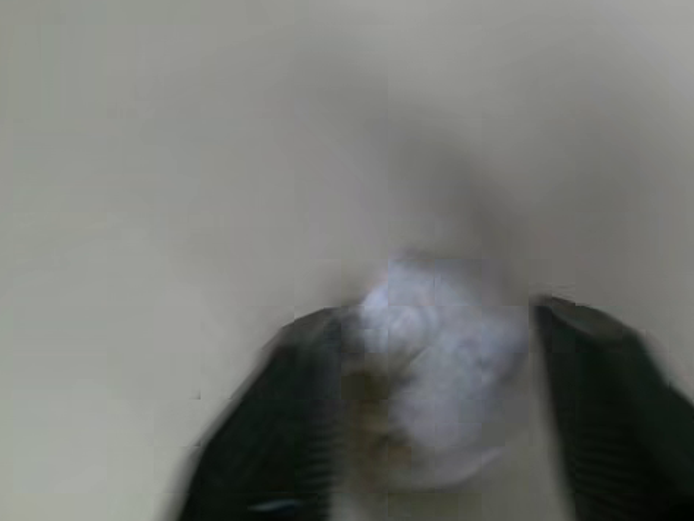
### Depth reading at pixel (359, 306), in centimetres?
9.9 centimeters

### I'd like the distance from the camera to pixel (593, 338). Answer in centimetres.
7.6 centimeters

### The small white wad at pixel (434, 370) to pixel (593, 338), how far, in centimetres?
2.8 centimeters

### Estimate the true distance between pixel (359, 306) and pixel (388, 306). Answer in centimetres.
0.5 centimeters

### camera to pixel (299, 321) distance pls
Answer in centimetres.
9.0 centimeters

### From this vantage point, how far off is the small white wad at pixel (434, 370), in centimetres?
9.5 centimeters

